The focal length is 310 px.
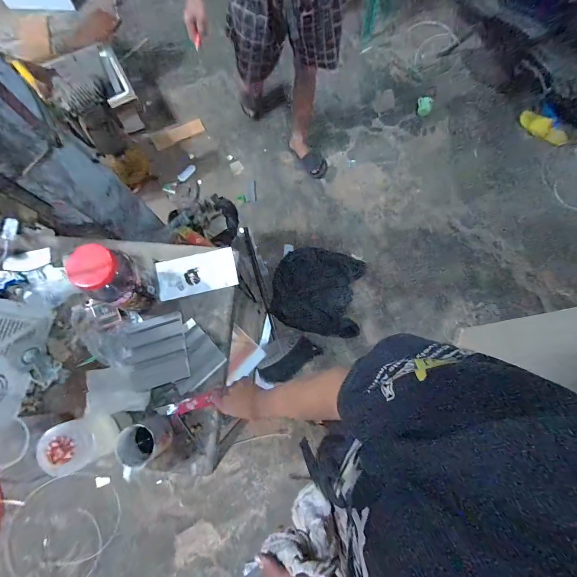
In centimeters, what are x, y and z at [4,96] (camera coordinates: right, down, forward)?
(-49.4, -33.4, 53.7)

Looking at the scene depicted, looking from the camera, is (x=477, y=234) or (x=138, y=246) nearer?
(x=138, y=246)

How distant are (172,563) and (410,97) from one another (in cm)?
244.8

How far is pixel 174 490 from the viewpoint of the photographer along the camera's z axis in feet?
4.213

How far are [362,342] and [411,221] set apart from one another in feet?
2.178

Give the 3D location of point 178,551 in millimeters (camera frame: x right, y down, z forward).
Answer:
(-443, 1060, 1244)

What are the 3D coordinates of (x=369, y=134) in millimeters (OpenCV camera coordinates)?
(424, -807, 1617)

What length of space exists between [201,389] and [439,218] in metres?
1.414

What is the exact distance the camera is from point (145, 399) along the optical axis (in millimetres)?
693

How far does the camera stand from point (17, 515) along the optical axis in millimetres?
1234

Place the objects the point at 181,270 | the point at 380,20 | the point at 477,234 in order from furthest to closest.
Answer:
the point at 380,20
the point at 477,234
the point at 181,270

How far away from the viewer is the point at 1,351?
2.117 ft

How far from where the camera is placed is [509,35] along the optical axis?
152.1 centimetres

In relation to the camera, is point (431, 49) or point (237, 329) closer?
point (237, 329)

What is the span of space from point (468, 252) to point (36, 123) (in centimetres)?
156.9

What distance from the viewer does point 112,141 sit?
124.7 centimetres

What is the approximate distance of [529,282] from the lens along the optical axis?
1550 millimetres

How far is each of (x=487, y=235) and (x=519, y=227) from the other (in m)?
0.132

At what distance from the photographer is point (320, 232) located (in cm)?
153.6

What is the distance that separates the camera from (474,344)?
1.338 m

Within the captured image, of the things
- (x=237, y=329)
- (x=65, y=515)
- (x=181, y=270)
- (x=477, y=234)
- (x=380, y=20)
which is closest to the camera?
(x=181, y=270)

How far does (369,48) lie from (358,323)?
5.123 feet

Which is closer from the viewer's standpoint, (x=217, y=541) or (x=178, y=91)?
(x=217, y=541)
